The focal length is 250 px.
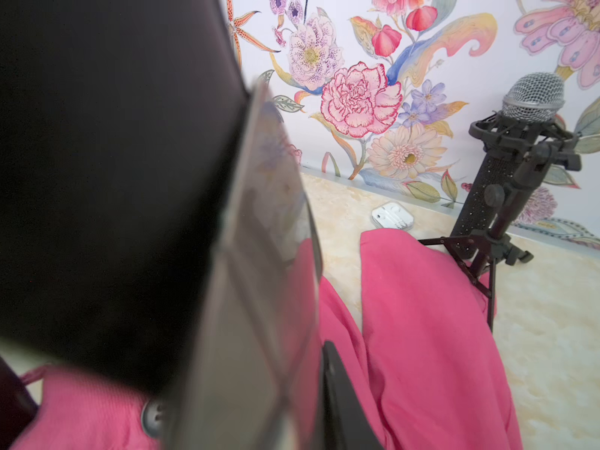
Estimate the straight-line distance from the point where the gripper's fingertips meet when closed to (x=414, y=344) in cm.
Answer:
25.9

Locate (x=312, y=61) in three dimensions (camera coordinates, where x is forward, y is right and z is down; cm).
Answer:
(46.6, 2.4, -28.8)

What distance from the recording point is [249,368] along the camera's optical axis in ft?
0.148

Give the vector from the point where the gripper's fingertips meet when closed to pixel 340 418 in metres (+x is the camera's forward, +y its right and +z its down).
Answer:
(-0.032, 0.013, -0.002)

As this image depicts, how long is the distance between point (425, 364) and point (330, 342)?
250 millimetres

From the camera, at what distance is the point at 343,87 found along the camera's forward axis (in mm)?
462

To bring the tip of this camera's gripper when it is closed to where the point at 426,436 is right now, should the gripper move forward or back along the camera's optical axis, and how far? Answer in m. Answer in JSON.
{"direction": "forward", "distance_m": 0.152}

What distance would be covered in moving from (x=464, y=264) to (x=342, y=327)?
18.8 centimetres

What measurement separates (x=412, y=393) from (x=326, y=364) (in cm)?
24.9

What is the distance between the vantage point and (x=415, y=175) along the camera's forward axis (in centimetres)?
48.9

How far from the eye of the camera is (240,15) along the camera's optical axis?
49.0 cm

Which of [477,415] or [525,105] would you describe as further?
[525,105]

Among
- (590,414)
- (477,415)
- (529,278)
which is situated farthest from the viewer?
(529,278)

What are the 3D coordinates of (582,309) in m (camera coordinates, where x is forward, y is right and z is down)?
(0.332, 0.354, 0.099)

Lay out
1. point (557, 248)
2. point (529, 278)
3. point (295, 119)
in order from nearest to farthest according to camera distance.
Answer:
point (529, 278) → point (557, 248) → point (295, 119)

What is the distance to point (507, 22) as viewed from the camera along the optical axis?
30.7 cm

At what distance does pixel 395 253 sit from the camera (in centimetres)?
37.3

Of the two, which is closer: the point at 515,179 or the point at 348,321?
the point at 515,179

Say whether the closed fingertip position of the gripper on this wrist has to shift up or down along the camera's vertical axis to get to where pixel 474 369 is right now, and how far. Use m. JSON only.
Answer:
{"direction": "down", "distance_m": 0.087}

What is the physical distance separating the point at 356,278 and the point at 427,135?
0.260 m

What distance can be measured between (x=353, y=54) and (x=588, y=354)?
48.4 cm

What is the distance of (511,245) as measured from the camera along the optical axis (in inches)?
12.63

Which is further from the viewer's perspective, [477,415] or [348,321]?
[348,321]

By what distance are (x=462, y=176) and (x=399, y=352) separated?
0.308m

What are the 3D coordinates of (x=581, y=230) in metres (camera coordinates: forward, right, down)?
(0.400, 0.429, 0.008)

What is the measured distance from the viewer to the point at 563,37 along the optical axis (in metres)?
0.292

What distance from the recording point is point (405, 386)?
27.7 cm
